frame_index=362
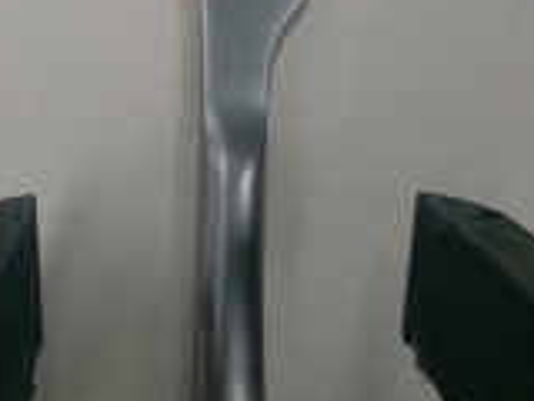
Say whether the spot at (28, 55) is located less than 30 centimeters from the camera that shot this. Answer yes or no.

yes

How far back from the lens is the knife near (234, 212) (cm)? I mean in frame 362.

13.1 centimeters

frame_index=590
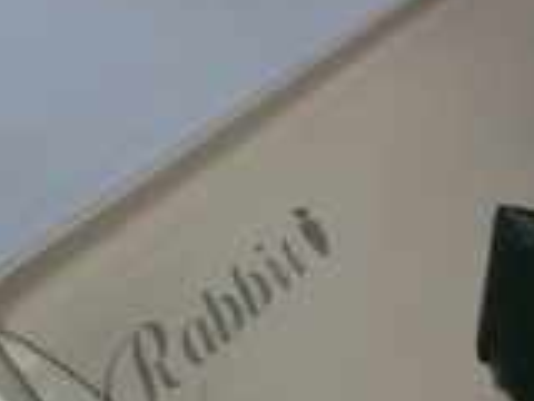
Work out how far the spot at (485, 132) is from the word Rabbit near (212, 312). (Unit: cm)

14.9 centimeters

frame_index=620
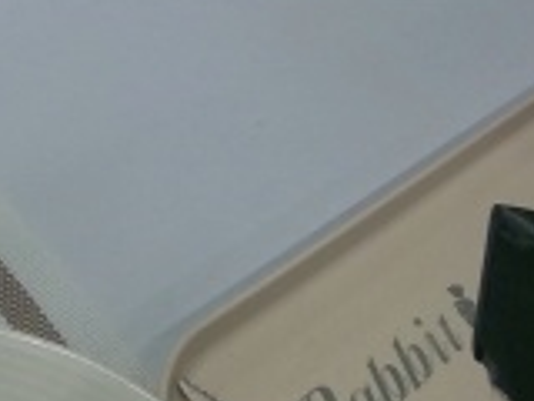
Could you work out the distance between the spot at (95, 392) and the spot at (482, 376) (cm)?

13.8 centimeters

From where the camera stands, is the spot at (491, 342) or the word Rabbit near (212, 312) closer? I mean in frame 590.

the spot at (491, 342)

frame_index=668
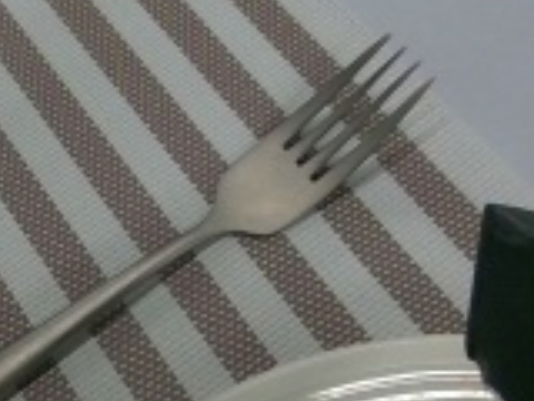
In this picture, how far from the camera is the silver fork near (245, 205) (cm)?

19.9 centimeters

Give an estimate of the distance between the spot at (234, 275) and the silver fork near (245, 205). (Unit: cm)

2.0 centimeters

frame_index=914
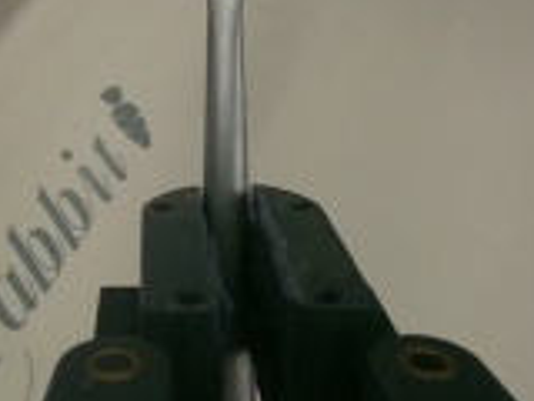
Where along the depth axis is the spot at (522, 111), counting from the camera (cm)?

26.9 centimeters

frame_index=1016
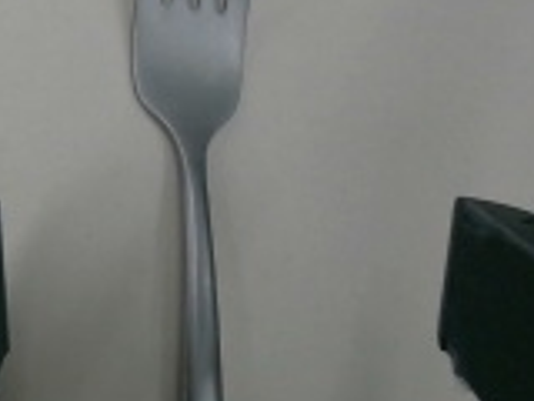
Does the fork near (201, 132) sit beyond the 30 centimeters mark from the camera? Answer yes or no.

no

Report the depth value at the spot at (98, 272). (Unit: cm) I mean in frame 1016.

13.2 centimeters

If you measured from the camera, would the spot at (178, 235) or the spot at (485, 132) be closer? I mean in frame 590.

the spot at (178, 235)

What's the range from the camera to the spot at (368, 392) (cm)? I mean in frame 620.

24.4 centimeters

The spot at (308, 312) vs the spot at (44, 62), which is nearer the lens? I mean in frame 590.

the spot at (308, 312)

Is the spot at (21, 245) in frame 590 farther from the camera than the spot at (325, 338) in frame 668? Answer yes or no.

yes

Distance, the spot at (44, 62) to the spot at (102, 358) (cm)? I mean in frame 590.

12.9 centimeters

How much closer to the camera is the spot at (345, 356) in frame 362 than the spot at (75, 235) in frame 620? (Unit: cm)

12.0 centimeters

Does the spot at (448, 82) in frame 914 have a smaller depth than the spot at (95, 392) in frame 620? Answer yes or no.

no

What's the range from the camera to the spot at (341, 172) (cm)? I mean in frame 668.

20.6 centimeters

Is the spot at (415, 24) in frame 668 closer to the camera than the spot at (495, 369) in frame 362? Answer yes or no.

no

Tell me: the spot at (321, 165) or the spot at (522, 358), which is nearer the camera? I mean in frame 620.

the spot at (522, 358)

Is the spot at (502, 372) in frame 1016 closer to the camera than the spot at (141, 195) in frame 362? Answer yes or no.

yes

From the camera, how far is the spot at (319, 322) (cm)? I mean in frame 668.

19.0 centimeters

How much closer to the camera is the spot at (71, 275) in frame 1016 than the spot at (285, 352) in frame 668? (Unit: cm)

5.7 centimeters

